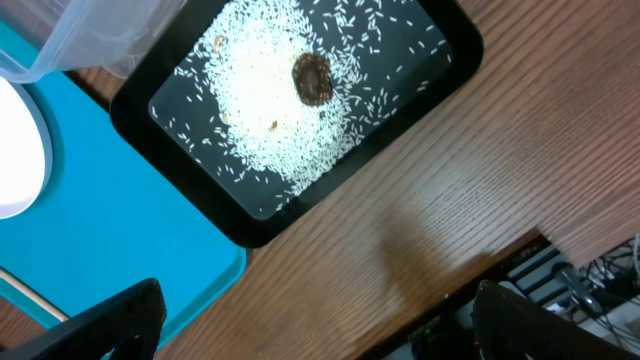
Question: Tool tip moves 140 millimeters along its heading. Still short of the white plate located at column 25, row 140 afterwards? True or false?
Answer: true

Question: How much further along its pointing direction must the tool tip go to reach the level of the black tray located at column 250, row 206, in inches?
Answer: ~9.0 inches

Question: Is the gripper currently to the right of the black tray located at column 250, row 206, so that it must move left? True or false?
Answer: true

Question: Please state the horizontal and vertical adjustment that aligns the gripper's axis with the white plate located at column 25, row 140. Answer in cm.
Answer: left 30.6 centimeters, down 3.2 centimeters

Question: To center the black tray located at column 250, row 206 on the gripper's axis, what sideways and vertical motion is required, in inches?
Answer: left 2.8 inches, down 3.9 inches

